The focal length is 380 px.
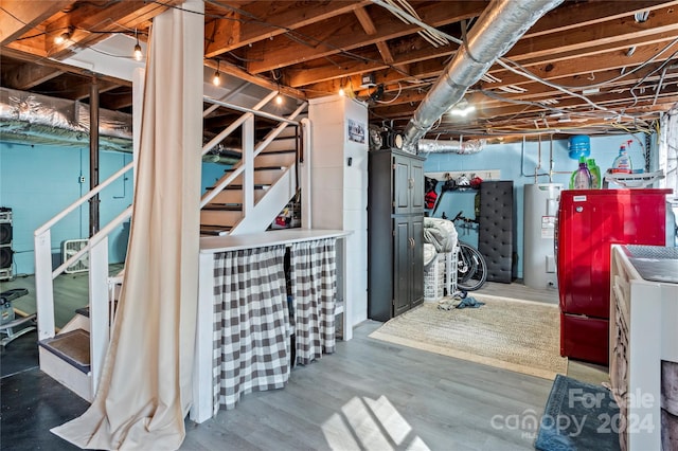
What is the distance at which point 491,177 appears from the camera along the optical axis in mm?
6785

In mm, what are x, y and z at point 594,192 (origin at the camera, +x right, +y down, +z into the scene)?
(2088, -272, 3117)

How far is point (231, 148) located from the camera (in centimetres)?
604

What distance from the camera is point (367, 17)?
252 cm

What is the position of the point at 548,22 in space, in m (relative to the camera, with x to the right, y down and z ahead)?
(1.39, -1.34, 2.53)

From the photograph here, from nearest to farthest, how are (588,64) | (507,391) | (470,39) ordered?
(470,39) < (507,391) < (588,64)

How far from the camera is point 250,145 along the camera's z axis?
11.6 feet

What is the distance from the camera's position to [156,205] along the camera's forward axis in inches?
88.0

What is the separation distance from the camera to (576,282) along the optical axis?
126 inches

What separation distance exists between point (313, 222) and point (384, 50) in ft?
5.95

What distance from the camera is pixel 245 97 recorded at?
13.3 feet

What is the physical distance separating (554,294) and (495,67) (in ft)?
12.0

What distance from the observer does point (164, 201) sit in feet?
7.23

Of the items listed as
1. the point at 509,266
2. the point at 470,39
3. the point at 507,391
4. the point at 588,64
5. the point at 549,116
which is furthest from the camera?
the point at 509,266

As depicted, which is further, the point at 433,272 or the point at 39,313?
the point at 433,272

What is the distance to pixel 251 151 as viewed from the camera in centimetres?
355

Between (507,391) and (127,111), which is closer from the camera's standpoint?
(507,391)

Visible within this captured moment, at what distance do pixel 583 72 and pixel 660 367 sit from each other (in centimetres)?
283

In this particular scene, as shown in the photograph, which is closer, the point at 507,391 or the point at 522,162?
the point at 507,391

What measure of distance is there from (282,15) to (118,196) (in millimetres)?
6371

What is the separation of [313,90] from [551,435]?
349cm

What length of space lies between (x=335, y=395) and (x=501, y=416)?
1068 millimetres

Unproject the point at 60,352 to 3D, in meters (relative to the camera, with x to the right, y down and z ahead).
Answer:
(-2.01, 0.91, 2.76)
